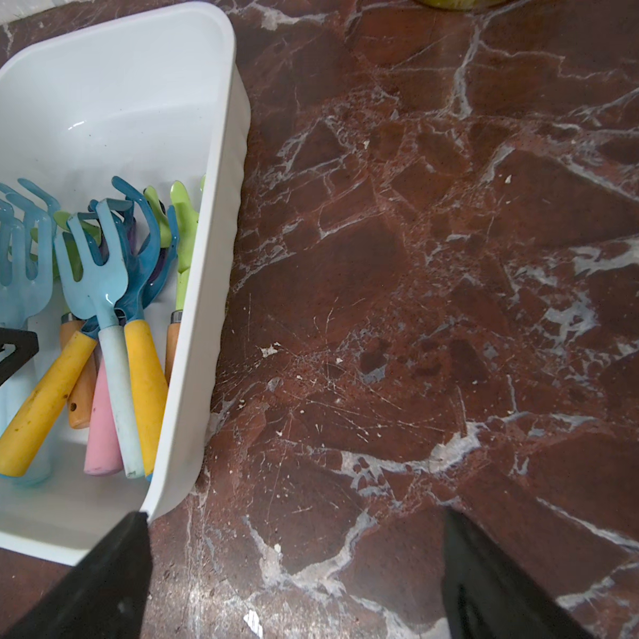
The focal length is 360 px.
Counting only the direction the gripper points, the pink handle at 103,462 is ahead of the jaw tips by 0.121 meters.
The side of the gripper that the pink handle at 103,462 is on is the left.
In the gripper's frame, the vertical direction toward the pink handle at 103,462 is down.
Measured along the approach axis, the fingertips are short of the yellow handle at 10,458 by 0.115 meters.
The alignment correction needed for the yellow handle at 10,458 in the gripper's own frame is 0.192 meters to the left and 0.098 meters down.
